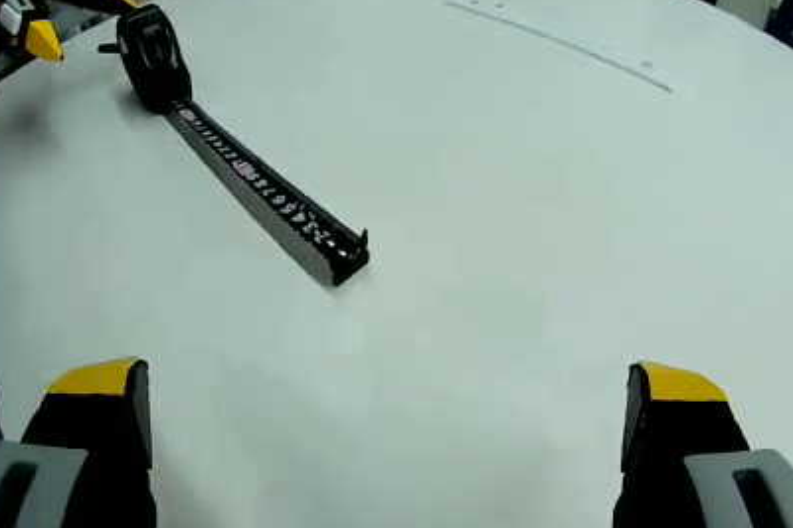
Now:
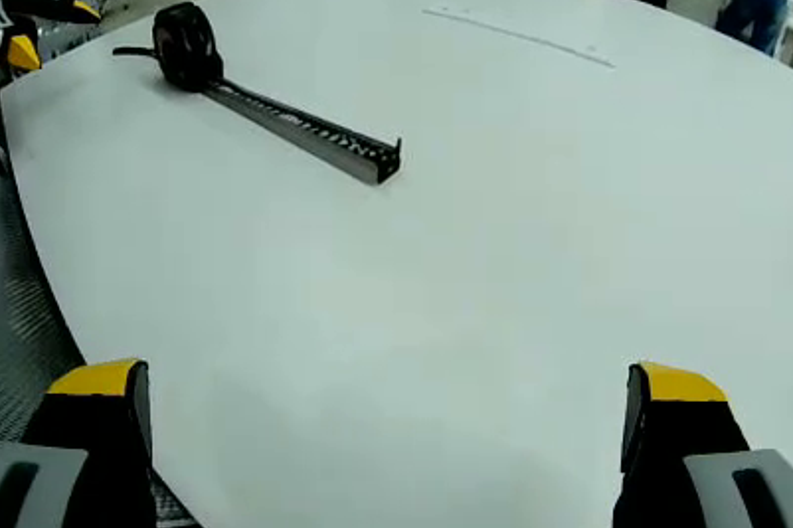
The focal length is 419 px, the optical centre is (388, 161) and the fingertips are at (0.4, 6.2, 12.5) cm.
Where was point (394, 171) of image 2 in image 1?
[360, 266]
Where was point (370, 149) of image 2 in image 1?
[330, 234]
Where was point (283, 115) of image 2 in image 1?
[240, 162]
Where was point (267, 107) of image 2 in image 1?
[225, 147]
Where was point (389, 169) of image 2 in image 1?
[351, 268]
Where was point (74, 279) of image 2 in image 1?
[17, 327]
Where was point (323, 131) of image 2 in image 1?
[279, 195]
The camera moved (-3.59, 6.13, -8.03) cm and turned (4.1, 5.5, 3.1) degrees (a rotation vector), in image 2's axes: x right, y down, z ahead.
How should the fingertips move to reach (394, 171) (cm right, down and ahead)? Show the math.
Same point in image 1: (360, 266)
Lens distortion: small
Without the rotation = (360, 266) rotated by (-4.1, -5.5, -3.1) degrees = (325, 302)
Shift in y = 302 - 171 = 131 px
Pixels from centre = 302 - 161 = 141 px
Depth = (focal length * move down - pixels from centre * move ahead) / shift = (419 * 6.13 - 141 * (-8.03)) / 131 = (2568.47 - (-1132.23)) / 131 = 3700.7 / 131 = 28.2 cm
Right of the camera = (x - centre x) * depth / focal length = (394 - 388) * 28.2 / 419 = 0.4 cm
Down from the camera = (y - centre y) * depth / focal length = (171 - 161) * 28.2 / 419 = 0.7 cm
From the fingertips = (right, down, depth) - fingertips = (0.4, 0.7, 28.2) - (0.4, 6.2, 12.5) = (0.0, -5.5, 15.7) cm
Between the fingers? no
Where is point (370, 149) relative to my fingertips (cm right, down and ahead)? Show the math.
Same point in image 1: (330, 234)
Lens distortion: small
Without the rotation = (330, 234) rotated by (-4.1, -5.5, -3.1) degrees = (292, 271)
Shift in y = 271 - 149 = 122 px
Pixels from centre = 271 - 161 = 110 px
Depth = (focal length * move down - pixels from centre * move ahead) / shift = (419 * 6.13 - 110 * (-8.03)) / 122 = (2568.47 - (-883.3)) / 122 = 3451.77 / 122 = 28.3 cm
Right of the camera = (x - centre x) * depth / focal length = (370 - 388) * 28.3 / 419 = -1.2 cm
Down from the camera = (y - centre y) * depth / focal length = (149 - 161) * 28.3 / 419 = -0.8 cm
From the fingertips = (right, down, depth) - fingertips = (-1.2, -0.8, 28.3) - (0.4, 6.2, 12.5) = (-1.6, -7.0, 15.8) cm
Between the fingers? no
